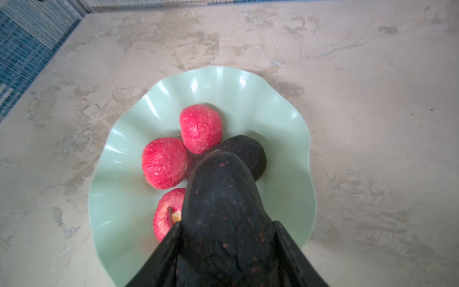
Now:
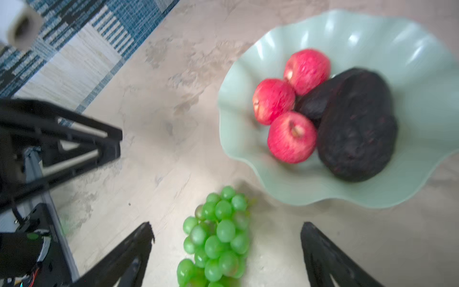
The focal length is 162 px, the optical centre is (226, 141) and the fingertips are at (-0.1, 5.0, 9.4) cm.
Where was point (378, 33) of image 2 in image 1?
[259, 92]
